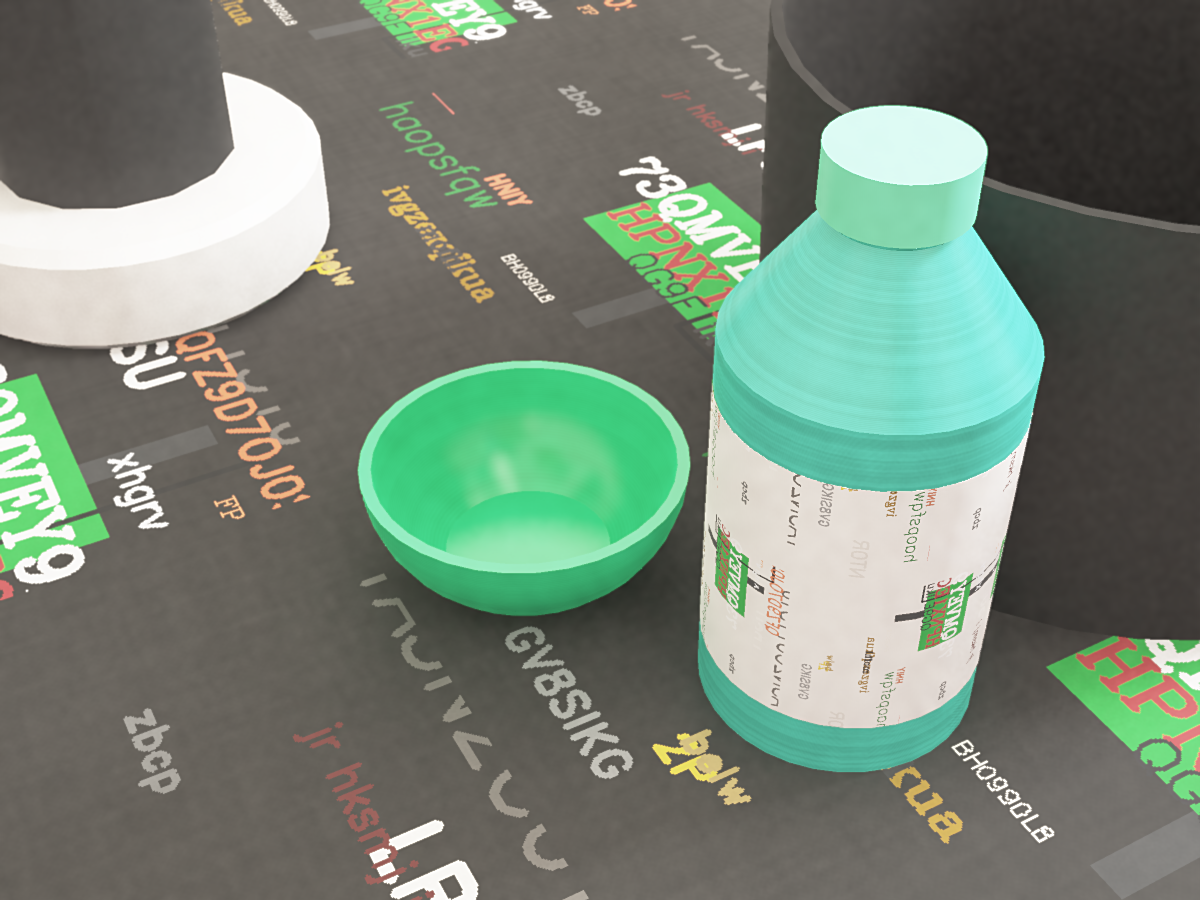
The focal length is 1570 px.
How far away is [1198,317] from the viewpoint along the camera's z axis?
1.055ft

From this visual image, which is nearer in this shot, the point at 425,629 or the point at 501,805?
the point at 501,805

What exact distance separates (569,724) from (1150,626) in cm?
14.2

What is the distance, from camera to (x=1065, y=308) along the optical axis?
0.330 meters

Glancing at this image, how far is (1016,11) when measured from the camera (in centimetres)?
48.2

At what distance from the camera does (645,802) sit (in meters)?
0.345

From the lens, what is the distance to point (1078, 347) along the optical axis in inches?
13.18

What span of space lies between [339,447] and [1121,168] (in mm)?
268

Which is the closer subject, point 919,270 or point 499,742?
point 919,270

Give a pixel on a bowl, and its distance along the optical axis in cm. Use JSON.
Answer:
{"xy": [524, 484], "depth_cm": 42.0}

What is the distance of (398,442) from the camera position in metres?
0.402

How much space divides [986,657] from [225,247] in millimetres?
249

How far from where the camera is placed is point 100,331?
46.8cm

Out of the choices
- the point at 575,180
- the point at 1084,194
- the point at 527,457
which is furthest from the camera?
the point at 575,180

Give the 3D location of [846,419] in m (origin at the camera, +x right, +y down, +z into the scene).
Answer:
(0.046, -0.006, 0.291)

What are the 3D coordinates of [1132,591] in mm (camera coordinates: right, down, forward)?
(126, 34, 373)

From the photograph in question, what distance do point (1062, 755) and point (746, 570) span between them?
90 mm

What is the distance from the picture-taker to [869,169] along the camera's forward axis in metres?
0.281
